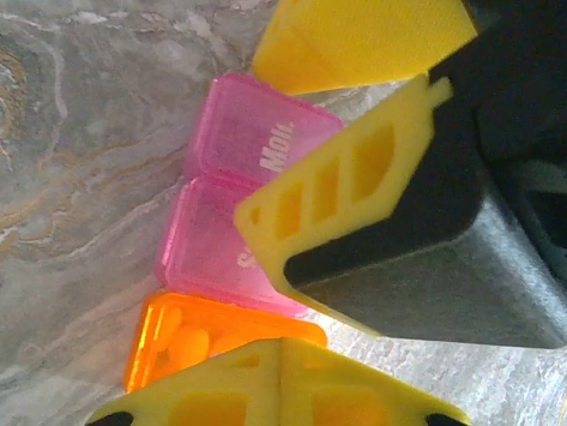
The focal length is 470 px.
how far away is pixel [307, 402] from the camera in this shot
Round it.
0.07 m
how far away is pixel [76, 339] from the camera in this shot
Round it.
0.12 m
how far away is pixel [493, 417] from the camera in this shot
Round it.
0.18 m
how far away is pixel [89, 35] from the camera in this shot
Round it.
0.13 m
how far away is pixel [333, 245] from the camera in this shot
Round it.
0.07 m
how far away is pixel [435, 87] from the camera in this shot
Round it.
0.06 m
